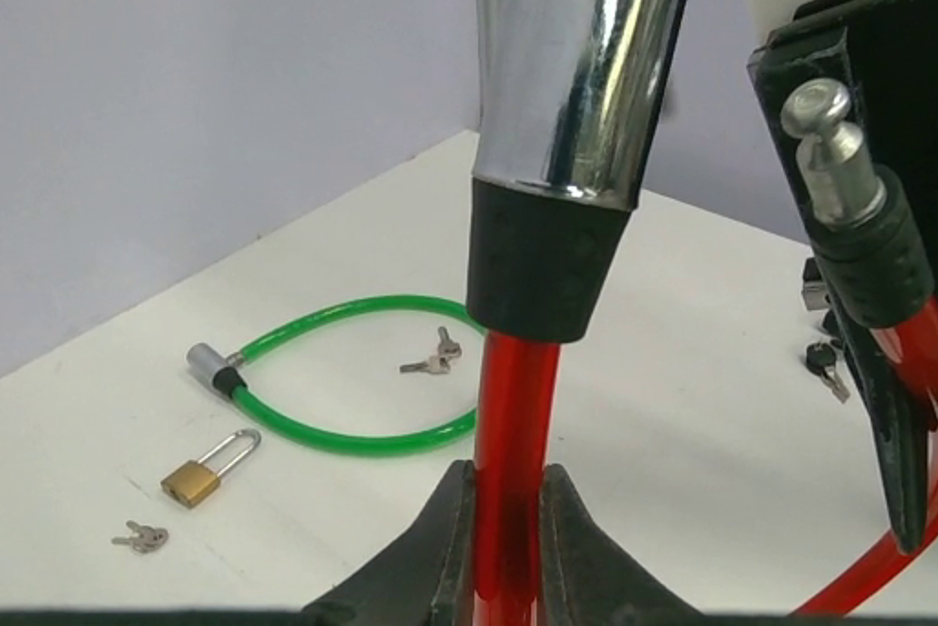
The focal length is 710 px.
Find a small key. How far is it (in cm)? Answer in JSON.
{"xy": [818, 356], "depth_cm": 57.4}
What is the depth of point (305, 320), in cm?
61.7
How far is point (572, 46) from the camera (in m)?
0.087
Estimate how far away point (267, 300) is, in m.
0.648
